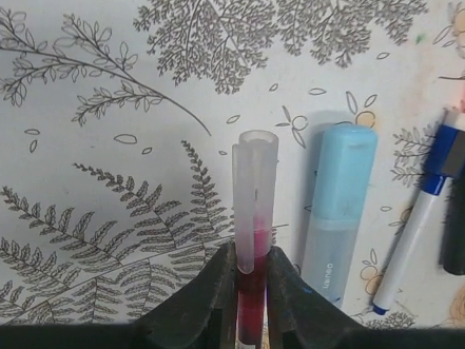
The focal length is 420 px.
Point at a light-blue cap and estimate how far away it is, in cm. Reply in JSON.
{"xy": [349, 146], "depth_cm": 16.9}
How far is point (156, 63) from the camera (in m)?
0.16
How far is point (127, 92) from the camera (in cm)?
15.7
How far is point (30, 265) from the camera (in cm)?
17.2
